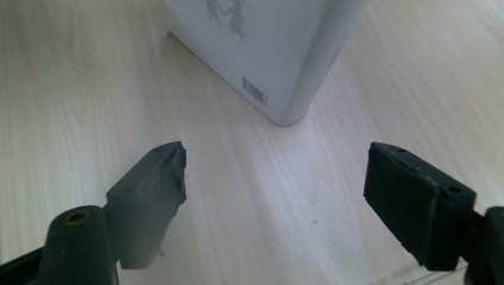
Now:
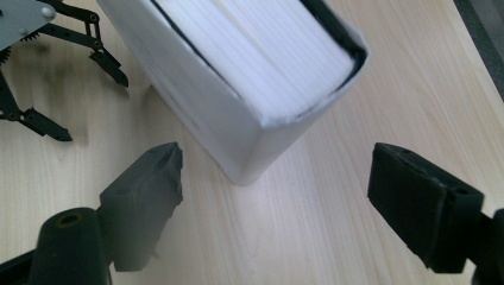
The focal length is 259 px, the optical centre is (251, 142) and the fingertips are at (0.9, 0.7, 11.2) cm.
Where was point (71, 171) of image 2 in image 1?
[92, 130]
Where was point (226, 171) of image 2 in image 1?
[265, 112]
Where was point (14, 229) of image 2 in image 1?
[37, 199]
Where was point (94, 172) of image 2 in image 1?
[117, 129]
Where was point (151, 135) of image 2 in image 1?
[175, 85]
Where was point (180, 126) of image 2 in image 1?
[206, 72]
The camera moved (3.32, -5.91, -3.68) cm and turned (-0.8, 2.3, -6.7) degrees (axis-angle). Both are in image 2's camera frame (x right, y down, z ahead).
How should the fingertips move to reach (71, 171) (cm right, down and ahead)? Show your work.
Same point in image 1: (92, 130)
Lens distortion: small
With the camera's turn undone = (92, 130) rotated by (0.8, -2.3, 6.7) degrees = (80, 106)
Parallax in y = 106 - 171 = -65 px
Pixels from centre = 106 - 142 = -36 px
Depth = (focal length · move down - pixels from centre · move ahead) / parallax = (259 · (-5.91) - (-36) · (-3.68)) / (-65) = (-1530.69 - 132.48) / (-65) = -1663.17 / (-65) = 25.6 cm
Right of the camera ≈ -18.0 cm
Down from the camera ≈ 2.9 cm
Offset = (right, down, depth) - fingertips = (-18.0, 2.9, 25.6) - (0.9, 0.7, 11.2) = (-18.9, 2.2, 14.4) cm
Would the fingertips close on that exact spot? no
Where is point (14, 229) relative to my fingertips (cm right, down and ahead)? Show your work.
Same point in image 1: (37, 199)
Lens distortion: small
With the camera's turn undone = (37, 199) rotated by (0.8, -2.3, 6.7) degrees = (14, 170)
Parallax in y = 170 - 229 = -59 px
Pixels from centre = 170 - 142 = 28 px
Depth = (focal length · move down - pixels from centre · move ahead) / parallax = (259 · (-5.91) - 28 · (-3.68)) / (-59) = (-1530.69 - (-103.04)) / (-59) = -1427.65 / (-59) = 24.2 cm
Right of the camera ≈ -22.3 cm
Down from the camera ≈ 8.3 cm
Offset = (right, down, depth) - fingertips = (-22.3, 8.3, 24.2) - (0.9, 0.7, 11.2) = (-23.2, 7.6, 13.0) cm
Would the fingertips close on that exact spot? no
